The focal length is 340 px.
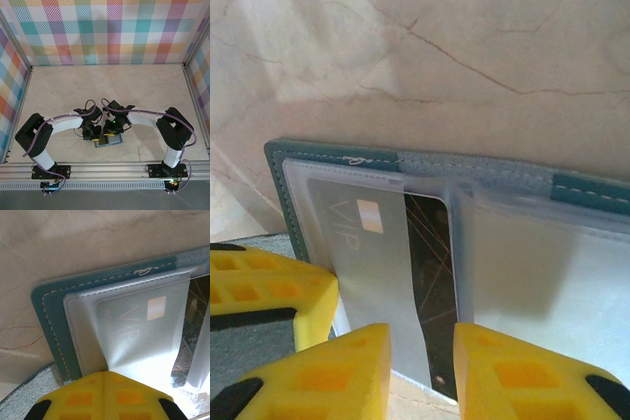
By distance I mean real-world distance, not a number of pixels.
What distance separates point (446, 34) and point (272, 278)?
0.091 m

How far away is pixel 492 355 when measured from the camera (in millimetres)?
71

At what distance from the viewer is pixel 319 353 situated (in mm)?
72

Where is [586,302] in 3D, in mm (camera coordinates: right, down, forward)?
(42, 23, 86)

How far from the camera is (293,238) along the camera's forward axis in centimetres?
13.8

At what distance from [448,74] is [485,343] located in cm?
6.2

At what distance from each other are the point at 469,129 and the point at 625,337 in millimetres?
65

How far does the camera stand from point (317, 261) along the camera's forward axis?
0.450 feet

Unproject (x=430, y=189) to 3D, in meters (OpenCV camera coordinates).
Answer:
(0.003, -0.005, 0.091)

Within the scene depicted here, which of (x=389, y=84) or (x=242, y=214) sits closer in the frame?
(x=389, y=84)

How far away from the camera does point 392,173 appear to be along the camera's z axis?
0.317ft

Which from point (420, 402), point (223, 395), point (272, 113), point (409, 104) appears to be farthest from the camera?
point (420, 402)

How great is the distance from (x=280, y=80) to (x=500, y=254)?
0.284ft

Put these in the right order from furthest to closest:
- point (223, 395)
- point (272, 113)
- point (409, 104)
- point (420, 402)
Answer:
1. point (420, 402)
2. point (272, 113)
3. point (409, 104)
4. point (223, 395)

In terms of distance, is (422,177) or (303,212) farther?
(303,212)

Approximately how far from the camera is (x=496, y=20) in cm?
7.0

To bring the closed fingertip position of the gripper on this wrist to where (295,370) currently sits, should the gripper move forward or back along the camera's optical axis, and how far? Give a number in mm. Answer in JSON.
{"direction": "back", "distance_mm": 26}

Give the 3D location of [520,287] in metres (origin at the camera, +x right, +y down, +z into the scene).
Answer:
(0.027, 0.021, 0.092)

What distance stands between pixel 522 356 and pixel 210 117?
5.65 inches

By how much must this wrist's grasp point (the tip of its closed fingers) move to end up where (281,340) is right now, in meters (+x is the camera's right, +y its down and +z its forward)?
(-0.040, 0.002, 0.004)

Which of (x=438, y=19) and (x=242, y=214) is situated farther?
(x=242, y=214)

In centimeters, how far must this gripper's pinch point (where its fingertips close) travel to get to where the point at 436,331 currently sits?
2.6

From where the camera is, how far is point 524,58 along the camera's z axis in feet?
0.234

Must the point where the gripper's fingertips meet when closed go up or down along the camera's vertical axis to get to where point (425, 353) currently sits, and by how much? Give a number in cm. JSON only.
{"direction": "down", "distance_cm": 1.8}

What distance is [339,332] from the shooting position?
0.501 feet

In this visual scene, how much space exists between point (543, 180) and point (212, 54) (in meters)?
0.120

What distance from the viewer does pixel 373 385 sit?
0.214ft
